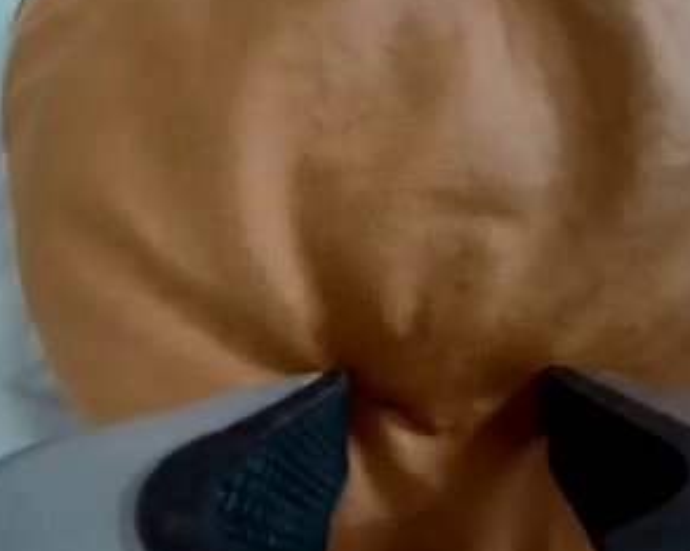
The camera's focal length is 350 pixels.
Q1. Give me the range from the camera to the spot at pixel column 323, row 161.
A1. 9.2cm

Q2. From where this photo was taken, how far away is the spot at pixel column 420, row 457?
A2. 9.8cm

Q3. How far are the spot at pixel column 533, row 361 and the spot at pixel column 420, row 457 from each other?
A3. 4.2cm

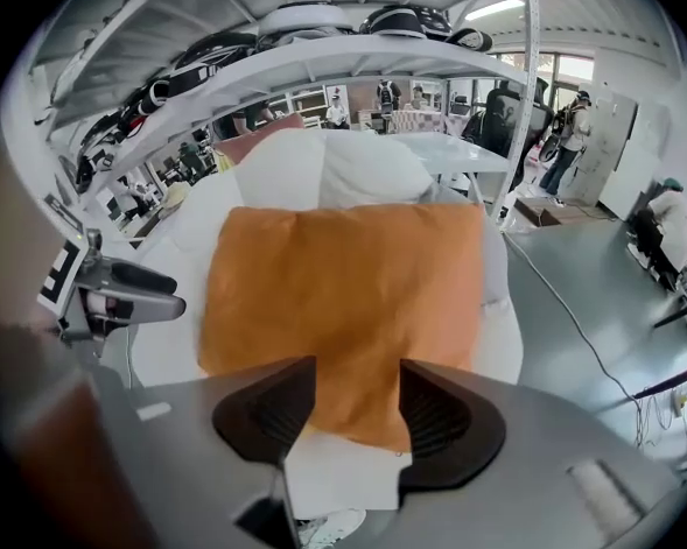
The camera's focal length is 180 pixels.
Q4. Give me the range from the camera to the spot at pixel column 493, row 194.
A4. 63.3cm

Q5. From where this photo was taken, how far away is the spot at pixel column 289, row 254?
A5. 26.2cm

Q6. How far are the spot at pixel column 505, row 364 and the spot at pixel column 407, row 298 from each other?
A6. 22.4cm

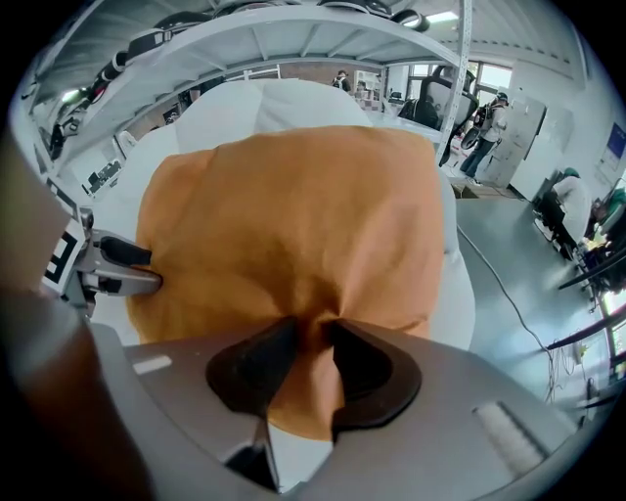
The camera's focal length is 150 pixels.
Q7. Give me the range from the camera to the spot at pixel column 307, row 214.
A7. 10.6cm

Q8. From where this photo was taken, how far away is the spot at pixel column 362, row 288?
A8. 10.8cm

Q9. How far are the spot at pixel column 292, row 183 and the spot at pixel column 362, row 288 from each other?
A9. 9.7cm

